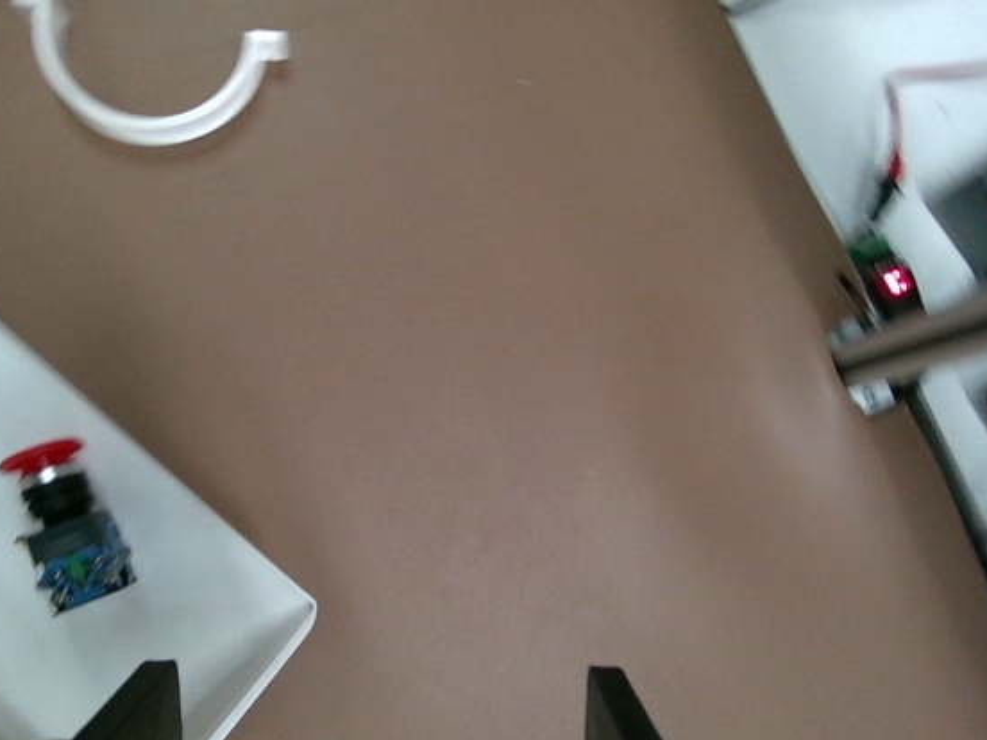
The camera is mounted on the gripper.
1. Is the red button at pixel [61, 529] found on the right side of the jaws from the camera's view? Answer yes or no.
No
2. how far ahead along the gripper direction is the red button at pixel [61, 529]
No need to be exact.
17 centimeters
